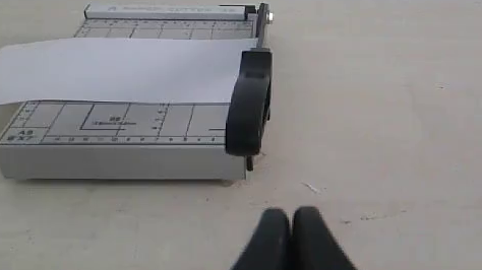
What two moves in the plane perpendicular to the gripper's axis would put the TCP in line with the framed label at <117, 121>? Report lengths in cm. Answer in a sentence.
The in-plane displacement from the gripper axis to the framed label at <117, 121> amounts to 13.0 centimetres to the left and 6.9 centimetres down.

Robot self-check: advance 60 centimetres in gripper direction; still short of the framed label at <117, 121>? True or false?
false

